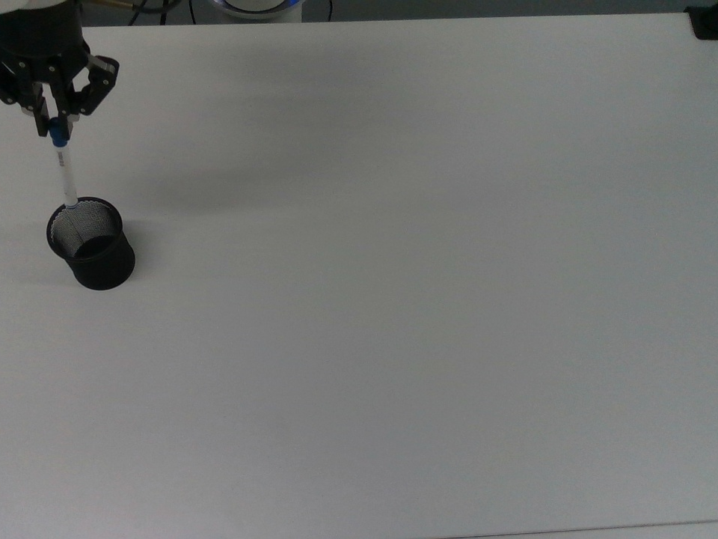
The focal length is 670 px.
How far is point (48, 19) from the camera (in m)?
0.53
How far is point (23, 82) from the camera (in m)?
0.60
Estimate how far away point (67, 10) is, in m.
0.54
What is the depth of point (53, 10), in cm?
52.7
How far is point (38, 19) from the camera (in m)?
0.52
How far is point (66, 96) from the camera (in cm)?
62.2
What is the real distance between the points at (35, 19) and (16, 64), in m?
0.07
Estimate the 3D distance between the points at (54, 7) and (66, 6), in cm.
1.0
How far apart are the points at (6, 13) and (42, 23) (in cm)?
2.6
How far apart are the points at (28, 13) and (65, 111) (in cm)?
13.1
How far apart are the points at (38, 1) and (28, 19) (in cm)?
2.4
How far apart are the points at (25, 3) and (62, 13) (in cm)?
3.6
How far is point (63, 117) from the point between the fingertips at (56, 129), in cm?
3.7
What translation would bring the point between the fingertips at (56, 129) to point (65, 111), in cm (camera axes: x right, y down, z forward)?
2.4, -0.9, -4.0
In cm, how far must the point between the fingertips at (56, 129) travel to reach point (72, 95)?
5.5
